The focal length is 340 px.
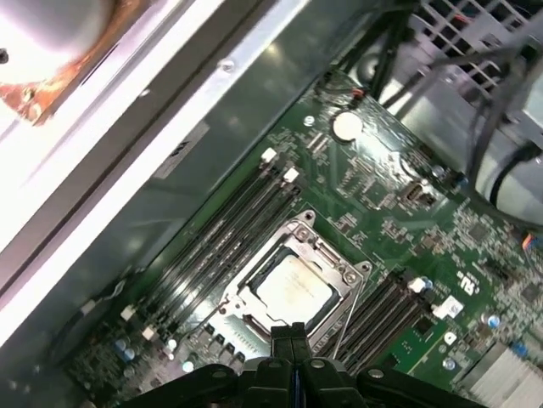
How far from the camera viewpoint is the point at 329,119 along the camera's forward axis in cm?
24.6

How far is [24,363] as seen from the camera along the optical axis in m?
0.18

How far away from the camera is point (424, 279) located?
0.24m

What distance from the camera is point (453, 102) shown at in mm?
258

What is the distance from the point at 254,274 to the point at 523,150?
0.22 meters

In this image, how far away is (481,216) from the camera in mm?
244

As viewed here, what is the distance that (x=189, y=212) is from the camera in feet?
0.77

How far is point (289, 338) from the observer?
0.471 feet

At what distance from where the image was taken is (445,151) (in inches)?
10.14

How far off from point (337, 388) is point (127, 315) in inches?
7.31

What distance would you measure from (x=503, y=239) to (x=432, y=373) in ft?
0.36

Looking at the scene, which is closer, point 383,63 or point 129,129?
point 129,129

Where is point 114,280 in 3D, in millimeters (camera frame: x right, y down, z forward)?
(-101, 47, 217)

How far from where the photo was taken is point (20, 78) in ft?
0.88

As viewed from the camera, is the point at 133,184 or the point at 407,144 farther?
the point at 407,144

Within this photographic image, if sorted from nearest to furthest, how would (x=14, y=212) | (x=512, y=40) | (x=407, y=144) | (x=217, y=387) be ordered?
1. (x=217, y=387)
2. (x=512, y=40)
3. (x=407, y=144)
4. (x=14, y=212)

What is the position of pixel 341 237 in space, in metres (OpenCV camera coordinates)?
(0.052, 0.022, 0.246)

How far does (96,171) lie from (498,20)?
234 mm

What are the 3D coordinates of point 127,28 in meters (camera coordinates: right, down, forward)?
(-0.115, -0.145, 0.270)

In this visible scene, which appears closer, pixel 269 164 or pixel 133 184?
pixel 133 184

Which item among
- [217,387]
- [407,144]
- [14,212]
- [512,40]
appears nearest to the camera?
[217,387]

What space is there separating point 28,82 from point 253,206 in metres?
0.21

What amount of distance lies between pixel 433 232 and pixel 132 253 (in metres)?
0.21
